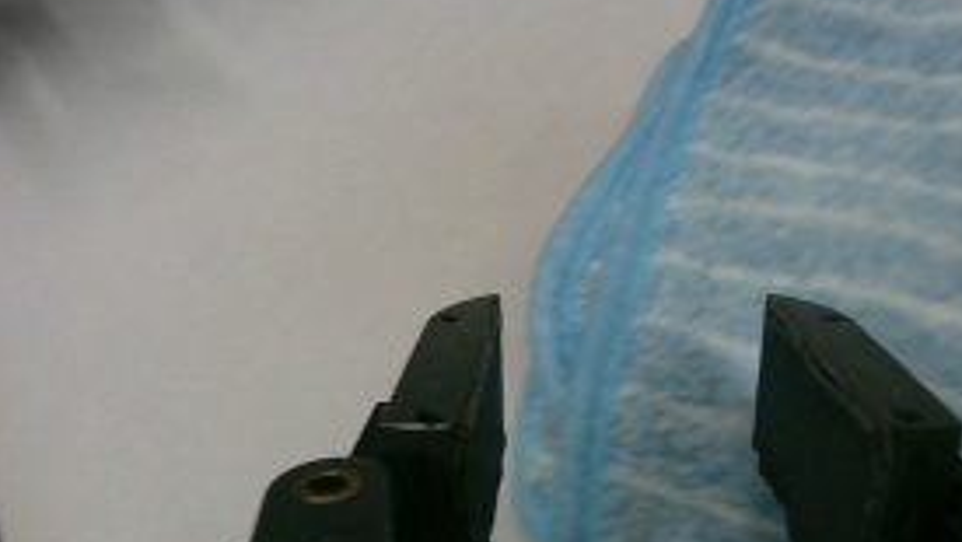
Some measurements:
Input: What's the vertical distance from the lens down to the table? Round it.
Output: roughly 0.14 metres
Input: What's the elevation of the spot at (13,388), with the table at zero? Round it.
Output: roughly 0.00 metres
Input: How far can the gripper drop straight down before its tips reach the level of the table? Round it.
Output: roughly 0.04 metres
